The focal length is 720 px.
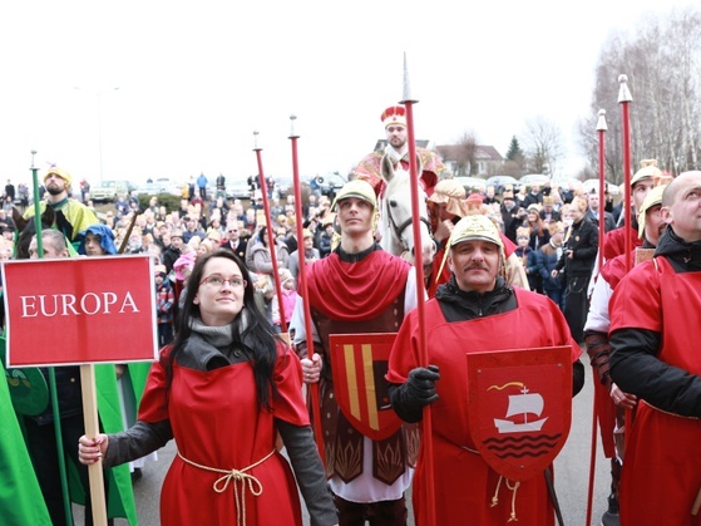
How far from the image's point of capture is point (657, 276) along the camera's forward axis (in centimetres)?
278

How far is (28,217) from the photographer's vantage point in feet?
16.4

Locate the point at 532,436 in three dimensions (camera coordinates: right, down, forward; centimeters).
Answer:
(68, 65, 270)

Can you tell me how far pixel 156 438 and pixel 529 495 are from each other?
57.2 inches

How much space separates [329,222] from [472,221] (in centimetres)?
847

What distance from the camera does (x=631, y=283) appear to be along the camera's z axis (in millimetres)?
2809

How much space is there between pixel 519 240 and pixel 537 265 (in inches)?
29.6

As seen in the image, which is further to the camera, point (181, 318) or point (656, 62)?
point (656, 62)

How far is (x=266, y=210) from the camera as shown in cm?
349

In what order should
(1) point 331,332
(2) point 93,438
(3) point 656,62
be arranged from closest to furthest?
(2) point 93,438
(1) point 331,332
(3) point 656,62

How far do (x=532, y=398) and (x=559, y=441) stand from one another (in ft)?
0.66

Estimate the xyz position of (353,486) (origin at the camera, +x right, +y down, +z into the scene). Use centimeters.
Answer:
(1, 114, 369)

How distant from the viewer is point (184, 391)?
2614 millimetres

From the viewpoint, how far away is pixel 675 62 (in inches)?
1321

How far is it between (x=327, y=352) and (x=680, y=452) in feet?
5.71

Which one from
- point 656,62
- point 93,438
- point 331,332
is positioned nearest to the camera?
point 93,438

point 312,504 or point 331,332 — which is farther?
point 331,332

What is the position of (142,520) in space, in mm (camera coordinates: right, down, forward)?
(-1346, 1663, 4696)

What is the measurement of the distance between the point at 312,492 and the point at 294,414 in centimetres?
30

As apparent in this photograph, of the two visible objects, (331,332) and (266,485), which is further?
(331,332)

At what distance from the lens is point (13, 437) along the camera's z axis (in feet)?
10.3

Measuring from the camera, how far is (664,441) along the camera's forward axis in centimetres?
276

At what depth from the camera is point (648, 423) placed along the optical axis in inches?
112
